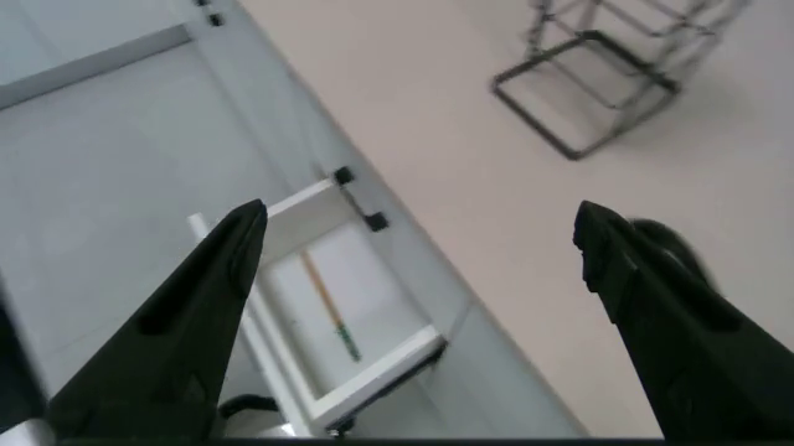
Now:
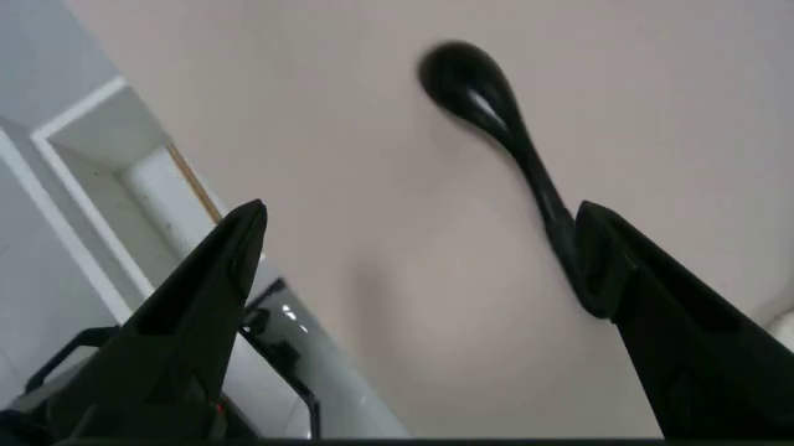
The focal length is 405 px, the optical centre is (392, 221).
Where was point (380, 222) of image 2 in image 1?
[595, 337]
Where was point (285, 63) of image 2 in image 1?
[514, 215]
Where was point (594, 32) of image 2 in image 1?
[729, 217]
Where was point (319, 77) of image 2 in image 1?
[539, 227]
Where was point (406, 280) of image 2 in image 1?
[621, 385]
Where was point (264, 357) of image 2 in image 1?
out of view
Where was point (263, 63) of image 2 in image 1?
[499, 213]
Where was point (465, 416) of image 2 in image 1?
out of view
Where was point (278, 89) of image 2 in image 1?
[511, 232]
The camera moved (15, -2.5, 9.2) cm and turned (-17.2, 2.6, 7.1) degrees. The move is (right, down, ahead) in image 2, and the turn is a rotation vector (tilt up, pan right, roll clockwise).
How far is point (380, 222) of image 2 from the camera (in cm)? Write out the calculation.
Same point in image 1: (595, 337)
Lens distortion: small
Corrected for the turn = (595, 337) rotated by (17.2, -2.6, -7.1) degrees = (572, 188)
Disparity in x = 572 − 380 = 192 px
Pixels from centre = 572 − 392 = 180 px
Depth = (focal length × move right − pixels from centre × move ahead) / disparity = (405 × 15 − 180 × 9.2) / 192 = (6075 − 1656) / 192 = 4419 / 192 = 23.0 cm
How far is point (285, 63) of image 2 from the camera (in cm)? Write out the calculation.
Same point in image 1: (514, 215)
Lens distortion: small
Corrected for the turn = (514, 215) rotated by (17.2, -2.6, -7.1) degrees = (491, 75)
Disparity in x = 491 − 285 = 206 px
Pixels from centre = 491 − 392 = 99 px
Depth = (focal length × move right − pixels from centre × move ahead) / disparity = (405 × 15 − 99 × 9.2) / 206 = (6075 − 910.8) / 206 = 5164.2 / 206 = 25.1 cm
